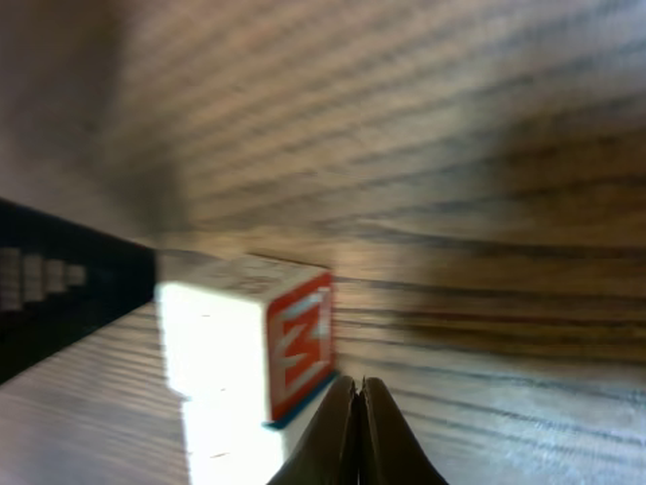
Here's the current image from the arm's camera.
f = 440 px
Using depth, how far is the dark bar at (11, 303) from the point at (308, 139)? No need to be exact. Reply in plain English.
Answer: About 8cm, straight-line.
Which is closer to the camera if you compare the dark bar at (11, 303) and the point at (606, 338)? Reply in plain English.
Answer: The point at (606, 338) is nearer the lens.
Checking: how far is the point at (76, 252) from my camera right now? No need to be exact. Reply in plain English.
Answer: Approximately 11cm.
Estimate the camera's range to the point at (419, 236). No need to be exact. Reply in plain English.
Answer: The depth is 10cm.
